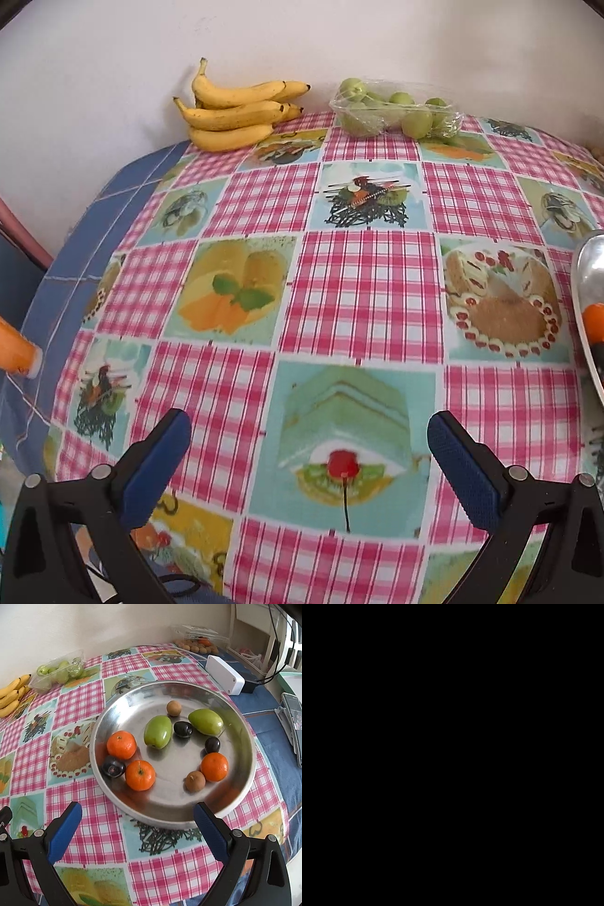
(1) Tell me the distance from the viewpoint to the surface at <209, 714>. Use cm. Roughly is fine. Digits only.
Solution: 19
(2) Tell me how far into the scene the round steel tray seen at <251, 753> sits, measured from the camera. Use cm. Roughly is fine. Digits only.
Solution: 16
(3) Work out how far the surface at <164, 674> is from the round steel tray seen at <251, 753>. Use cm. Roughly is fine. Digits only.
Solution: 25
